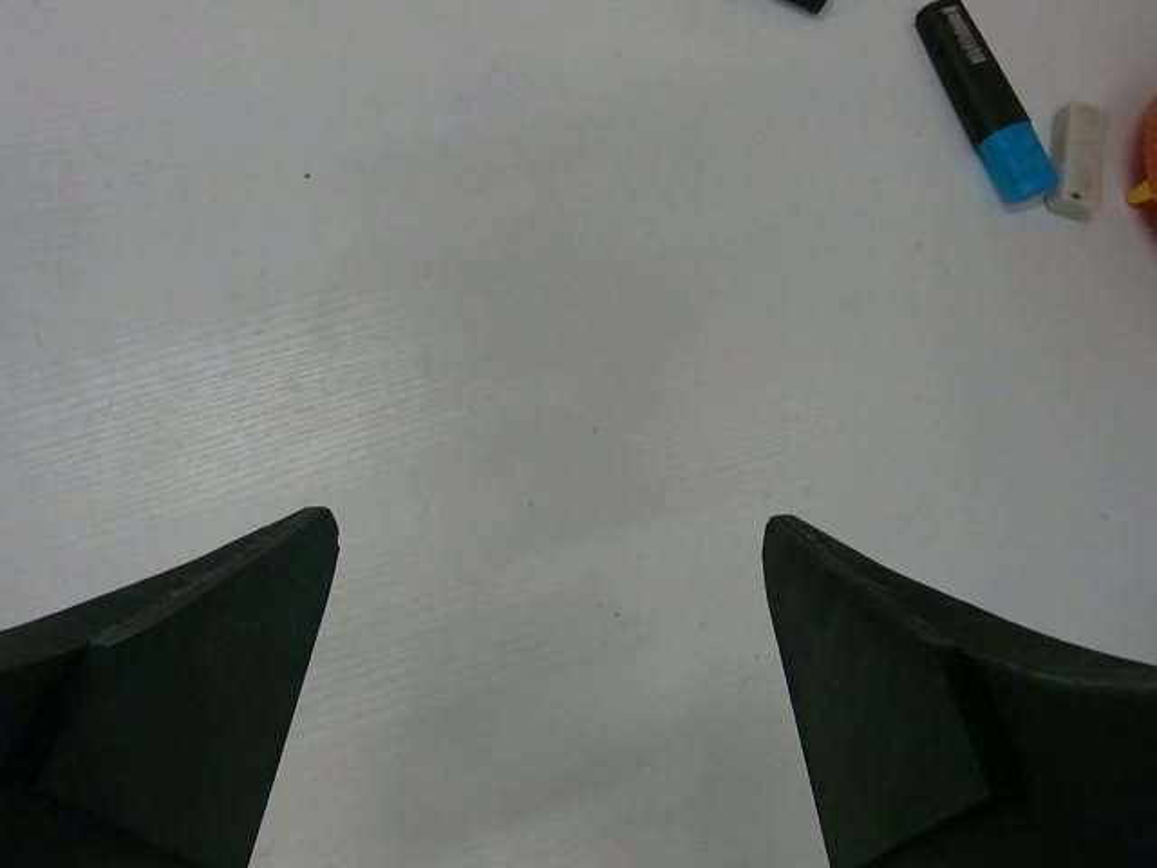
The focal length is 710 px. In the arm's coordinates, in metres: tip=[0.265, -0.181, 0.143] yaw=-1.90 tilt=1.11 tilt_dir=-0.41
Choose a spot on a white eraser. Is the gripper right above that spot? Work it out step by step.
White eraser: pixel (1078, 160)
Where the gripper would land: (500, 559)
Offset right in the image ≈ 0.264 m
Offset up in the image ≈ 0.189 m
Image right, in the arm's axes = (cos(yaw), sin(yaw)) = (cos(-1.90), sin(-1.90)) = (-0.323, -0.946)
Image up, in the arm's axes = (-sin(yaw), cos(yaw)) = (0.946, -0.323)
Move = offset right × image right + offset up × image up = 0.264 × (-0.323, -0.946) + 0.189 × (0.946, -0.323) = (0.094, -0.311) m
Target = tip + move = (0.265, -0.181) + (0.094, -0.311) = (0.359, -0.492) m
Distance to move = √(0.094² + (-0.311)²) = 0.325 m
Lined up (within 0.02 m)? 0.325 ≥ 0.02, so no
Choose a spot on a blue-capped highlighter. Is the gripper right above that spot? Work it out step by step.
Blue-capped highlighter: pixel (984, 102)
Where the gripper would land: (500, 559)
Offset right in the image ≈ 0.216 m
Offset up in the image ≈ 0.212 m
Image right, in the arm's axes = (cos(yaw), sin(yaw)) = (cos(-1.90), sin(-1.90)) = (-0.323, -0.946)
Image up, in the arm's axes = (-sin(yaw), cos(yaw)) = (0.946, -0.323)
Move = offset right × image right + offset up × image up = 0.216 × (-0.323, -0.946) + 0.212 × (0.946, -0.323) = (0.131, -0.273) m
Target = tip + move = (0.265, -0.181) + (0.131, -0.273) = (0.396, -0.454) m
Distance to move = √(0.131² + (-0.273)²) = 0.303 m
Lined up (within 0.02 m)? 0.303 ≥ 0.02, so no
